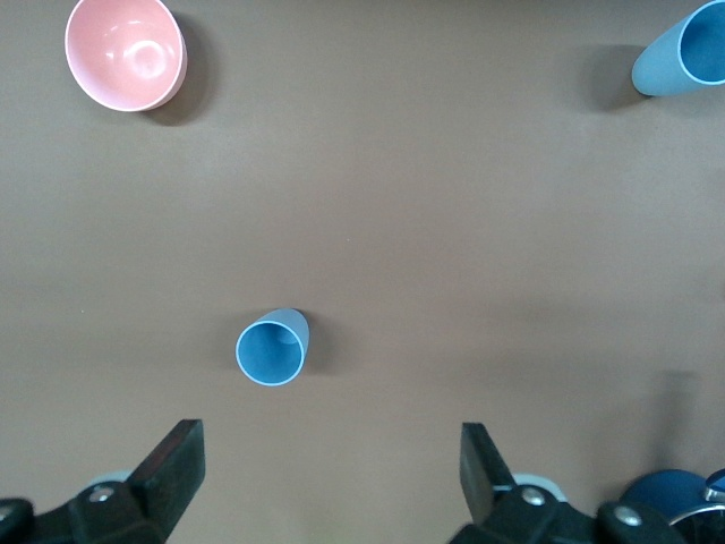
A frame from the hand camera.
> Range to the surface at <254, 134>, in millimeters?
560 millimeters
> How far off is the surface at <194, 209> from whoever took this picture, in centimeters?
58.0 centimeters
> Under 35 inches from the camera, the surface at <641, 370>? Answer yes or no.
yes
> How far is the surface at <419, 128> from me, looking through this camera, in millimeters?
553 millimeters
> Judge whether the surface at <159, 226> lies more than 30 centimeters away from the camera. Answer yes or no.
yes
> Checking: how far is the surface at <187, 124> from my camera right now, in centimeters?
56.1 centimeters
